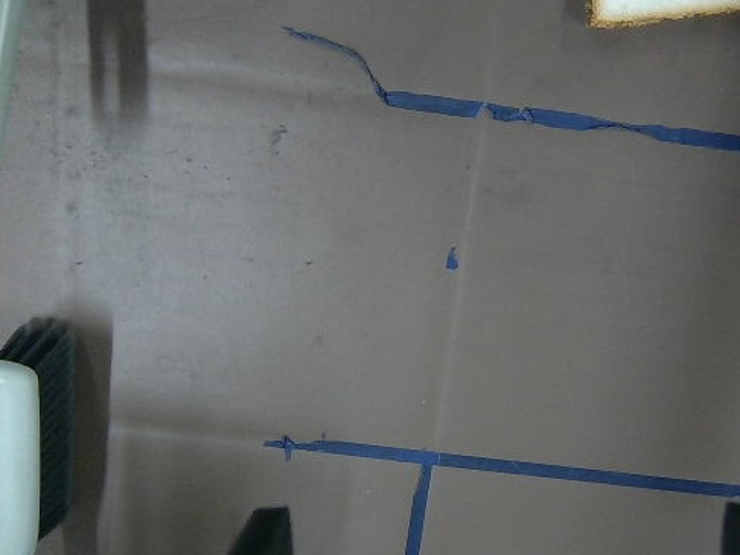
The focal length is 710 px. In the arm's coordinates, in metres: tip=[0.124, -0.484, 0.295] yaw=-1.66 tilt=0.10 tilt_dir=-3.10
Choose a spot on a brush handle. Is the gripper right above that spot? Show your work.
Brush handle: pixel (3, 388)
Spot straight below the gripper: (465, 260)
Error right in the picture ≈ -0.272 m
Error up in the picture ≈ -0.059 m
Picture right, in the arm's axes = (cos(yaw), sin(yaw)) = (cos(-1.66), sin(-1.66)) = (-0.089, -0.996)
Picture up, in the arm's axes = (-sin(yaw), cos(yaw)) = (0.996, -0.089)
Move = error right · picture right + error up · picture up = -0.272 · (-0.089, -0.996) + (-0.059) · (0.996, -0.089) = (-0.035, 0.276) m
Target = tip + move = (0.124, -0.484) + (-0.035, 0.276) = (0.089, -0.208) m
Length of the move = √((-0.035)² + 0.276²) = 0.278 m
Lined up (within 0.02 m)? 0.278 ≥ 0.02, so no
